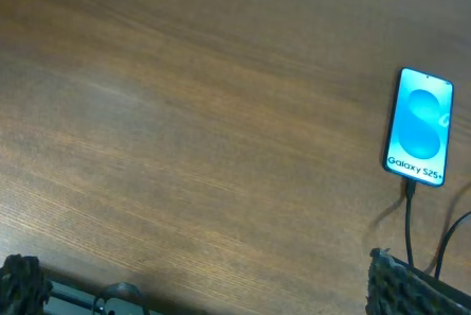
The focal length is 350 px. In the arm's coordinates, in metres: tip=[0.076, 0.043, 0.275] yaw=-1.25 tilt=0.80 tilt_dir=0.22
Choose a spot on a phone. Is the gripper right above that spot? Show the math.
Phone: at (416, 151)
Spot straight below the gripper: (181, 273)
Error right in the picture: about 0.290 m
Error up in the picture: about 0.145 m
Picture right, in the arm's axes = (cos(yaw), sin(yaw)) = (cos(-1.25), sin(-1.25)) = (0.315, -0.949)
Picture up, in the arm's axes = (-sin(yaw), cos(yaw)) = (0.949, 0.315)
Move = error right * picture right + error up * picture up = 0.290 * (0.315, -0.949) + 0.145 * (0.949, 0.315) = (0.229, -0.230) m
Goal = tip + move = (0.076, 0.043) + (0.229, -0.230) = (0.305, -0.187) m
Distance to move = sqrt(0.229^2 + (-0.230)^2) = 0.325 m
Lined up (within 0.02 m)? 0.325 >= 0.02, so no
